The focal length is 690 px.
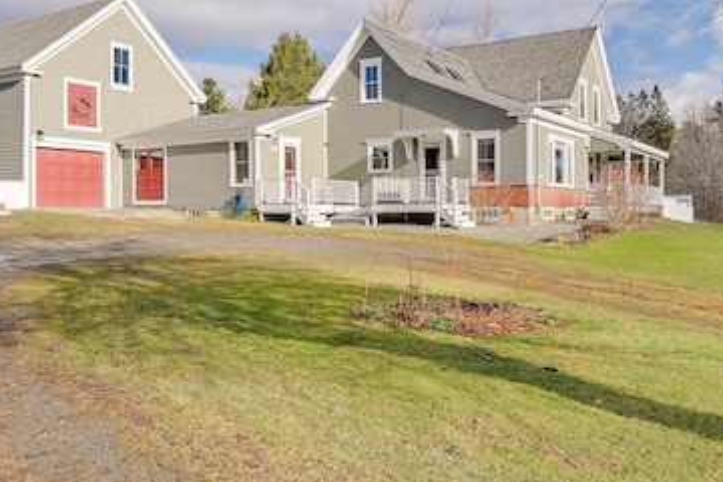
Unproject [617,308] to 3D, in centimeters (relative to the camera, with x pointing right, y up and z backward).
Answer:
(351, -92, -927)

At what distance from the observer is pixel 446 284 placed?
34.6 feet

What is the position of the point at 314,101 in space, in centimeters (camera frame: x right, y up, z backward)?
(-183, 561, -2781)

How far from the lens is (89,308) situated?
334 inches

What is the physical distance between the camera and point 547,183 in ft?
78.1

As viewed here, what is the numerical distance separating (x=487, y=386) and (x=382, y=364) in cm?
102

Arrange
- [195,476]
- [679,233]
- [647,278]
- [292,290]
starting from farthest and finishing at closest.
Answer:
[679,233] → [647,278] → [292,290] → [195,476]

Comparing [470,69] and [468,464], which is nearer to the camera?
[468,464]

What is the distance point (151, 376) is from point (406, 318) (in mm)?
2980

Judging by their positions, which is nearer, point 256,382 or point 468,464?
point 468,464

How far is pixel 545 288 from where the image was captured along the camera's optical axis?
10.9m

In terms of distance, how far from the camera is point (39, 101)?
1019 inches

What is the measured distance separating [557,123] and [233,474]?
2199cm

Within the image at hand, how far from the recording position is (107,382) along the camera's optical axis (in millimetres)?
5661

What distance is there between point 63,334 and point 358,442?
4.06m

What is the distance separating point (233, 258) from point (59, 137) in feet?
54.4

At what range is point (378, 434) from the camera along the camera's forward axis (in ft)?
15.0

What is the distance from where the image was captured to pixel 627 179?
23067 mm

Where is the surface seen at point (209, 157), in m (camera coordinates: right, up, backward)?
(-5.59, 3.16, -26.54)

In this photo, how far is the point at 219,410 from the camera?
5.01 meters

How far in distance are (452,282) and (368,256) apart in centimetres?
356

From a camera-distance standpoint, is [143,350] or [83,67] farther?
[83,67]

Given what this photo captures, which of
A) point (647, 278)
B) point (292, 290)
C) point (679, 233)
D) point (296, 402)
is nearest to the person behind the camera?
point (296, 402)
